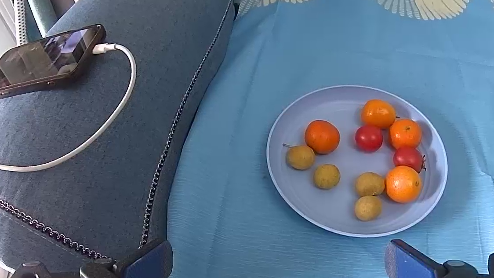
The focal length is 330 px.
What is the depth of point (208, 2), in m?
0.424
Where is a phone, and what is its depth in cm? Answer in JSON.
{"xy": [49, 62], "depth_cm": 23.6}
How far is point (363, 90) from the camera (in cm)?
38.0
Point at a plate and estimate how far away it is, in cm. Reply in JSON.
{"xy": [328, 209], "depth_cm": 31.6}
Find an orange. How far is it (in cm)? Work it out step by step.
Position in the image: (403, 183)
Edges: (403, 166), (403, 203)
Span in pixels = 203 − 166 = 37 px
True span ≈ 3.6 cm
Distance from the camera = focal length × true span ÷ span in pixels = 330 × 3.6 ÷ 37 = 32.1 cm
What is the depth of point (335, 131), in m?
0.344
